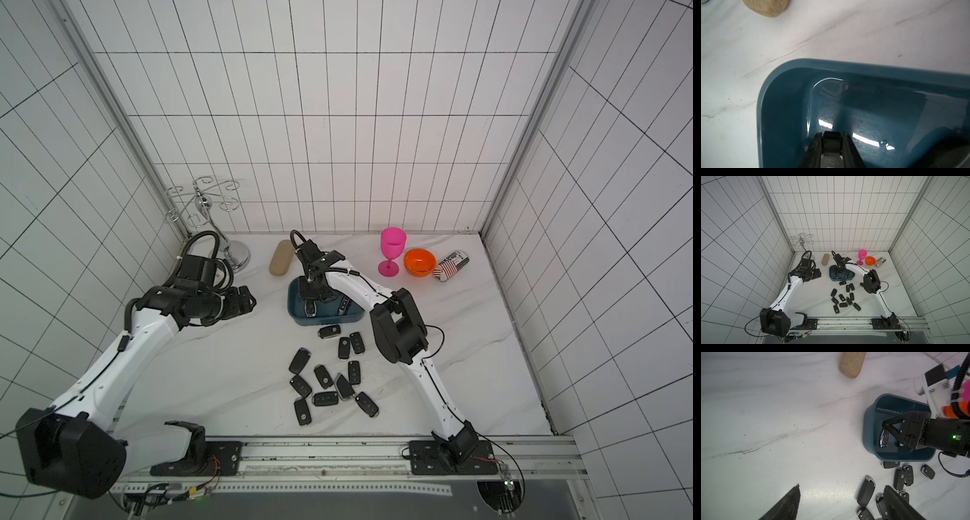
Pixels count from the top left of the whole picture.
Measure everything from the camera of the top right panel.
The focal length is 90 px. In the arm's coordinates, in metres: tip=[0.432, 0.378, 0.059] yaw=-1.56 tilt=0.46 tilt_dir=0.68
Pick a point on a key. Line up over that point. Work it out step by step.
Key: at (831, 146)
Going straight down, the gripper lands at: (833, 137)
Offset right in the picture ≈ -0.001 m
Offset up in the picture ≈ -0.004 m
Picture right, in the arm's axes = (cos(yaw), sin(yaw)) = (cos(-1.56), sin(-1.56)) = (0.011, -1.000)
Picture up, in the arm's axes = (-sin(yaw), cos(yaw)) = (1.000, 0.011)
Move = offset right × picture right + offset up × picture up = -0.001 × (0.011, -1.000) + (-0.004) × (1.000, 0.011) = (-0.004, 0.001) m
New position = tip + move = (0.432, 0.378) + (-0.004, 0.001) = (0.428, 0.379) m
Length of the move = √((-0.004)² + 0.001²) = 0.004 m
Lined up before moving (within 0.02 m)? 0.004 < 0.02, so yes
